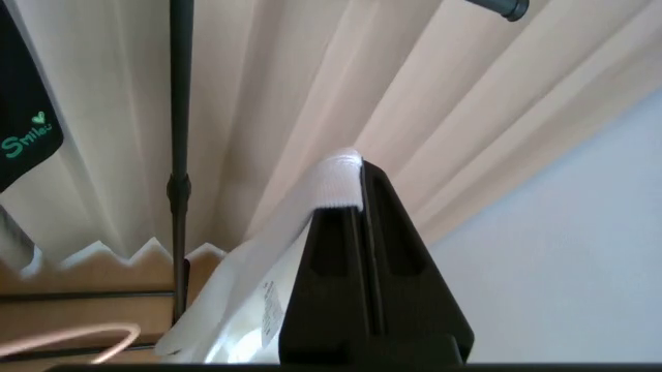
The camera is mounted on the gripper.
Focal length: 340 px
How far into the scene is the spot at (x=464, y=44), counting from the camera?
(1) 58.4 cm (2) 85.8 cm
1
The spot at (x=569, y=181) is how far from the camera?
(1) 59.7 cm (2) 88.5 cm
2
So how far is the spot at (x=464, y=44) from the spot at (x=313, y=67)?
(1) 26.5 cm (2) 14.8 cm
1
How much is the distance from the spot at (x=511, y=69) to the spot at (x=539, y=149)?
(1) 53.9 cm (2) 146.8 cm (3) 89.0 cm (4) 32.6 cm
4
Which one's nearer, the spot at (x=602, y=243) or the spot at (x=511, y=69)?
(1) the spot at (x=602, y=243) (2) the spot at (x=511, y=69)
2
What's the distance to the spot at (x=313, y=67) from the camera position?
(1) 58.5 cm (2) 31.2 cm
1
Tell me the distance between the spot at (x=602, y=243) and the spot at (x=569, y=181).
(1) 11.3 cm (2) 39.0 cm (3) 17.1 cm (4) 25.8 cm
3
